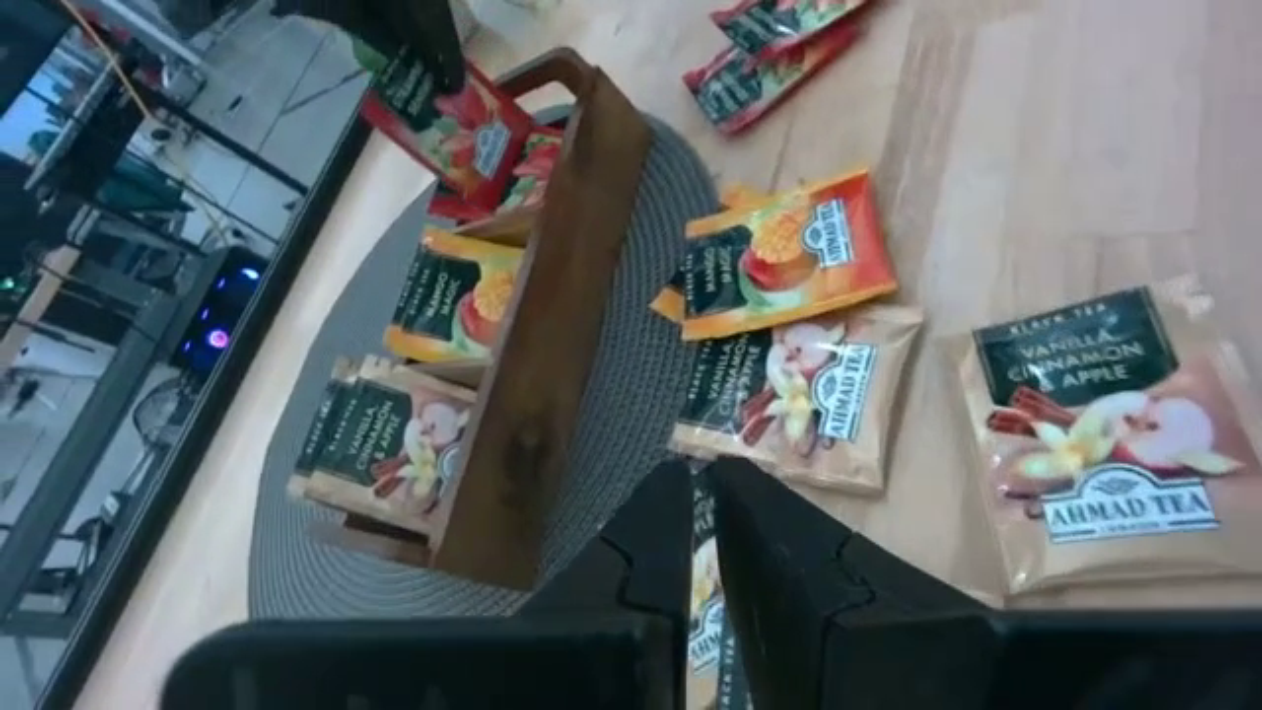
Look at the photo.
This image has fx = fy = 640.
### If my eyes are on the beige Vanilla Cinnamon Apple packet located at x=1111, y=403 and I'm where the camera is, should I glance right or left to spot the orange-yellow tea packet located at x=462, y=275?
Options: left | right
left

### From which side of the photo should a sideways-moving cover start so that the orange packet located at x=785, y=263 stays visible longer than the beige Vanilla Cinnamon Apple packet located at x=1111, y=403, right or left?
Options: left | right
right

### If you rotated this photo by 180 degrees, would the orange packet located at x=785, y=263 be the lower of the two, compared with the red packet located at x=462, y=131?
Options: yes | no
no

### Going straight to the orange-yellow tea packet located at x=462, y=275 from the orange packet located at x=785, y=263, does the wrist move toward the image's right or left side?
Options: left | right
left

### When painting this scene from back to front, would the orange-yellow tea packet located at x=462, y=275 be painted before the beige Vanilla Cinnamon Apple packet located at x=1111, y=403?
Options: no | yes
yes

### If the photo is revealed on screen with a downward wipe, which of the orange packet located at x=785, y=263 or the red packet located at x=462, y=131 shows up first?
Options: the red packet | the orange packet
the red packet

